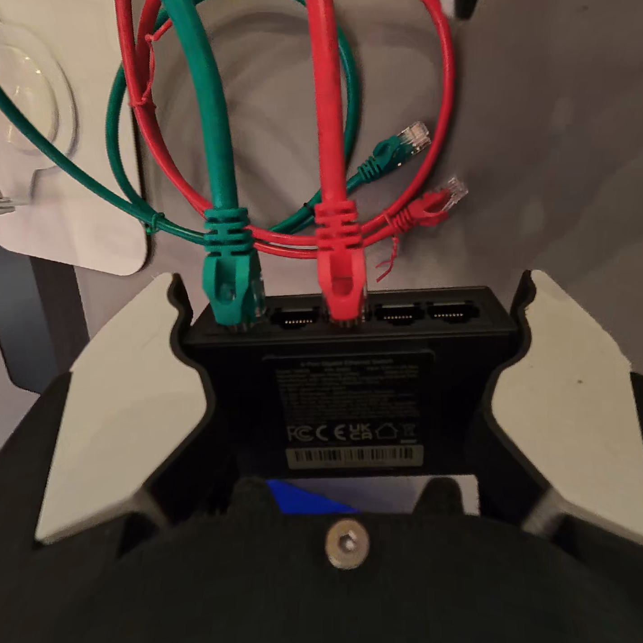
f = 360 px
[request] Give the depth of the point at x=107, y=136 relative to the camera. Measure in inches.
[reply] 8.5 in from the camera.
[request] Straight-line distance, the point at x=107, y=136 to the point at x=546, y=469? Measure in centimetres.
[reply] Looks like 26.2 cm.
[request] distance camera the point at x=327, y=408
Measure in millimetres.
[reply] Depth: 100 mm.
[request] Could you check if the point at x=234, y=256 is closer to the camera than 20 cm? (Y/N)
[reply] Y
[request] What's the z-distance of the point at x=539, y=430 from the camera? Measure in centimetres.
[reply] 6.7 cm.
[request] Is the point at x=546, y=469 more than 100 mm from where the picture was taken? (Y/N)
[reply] N
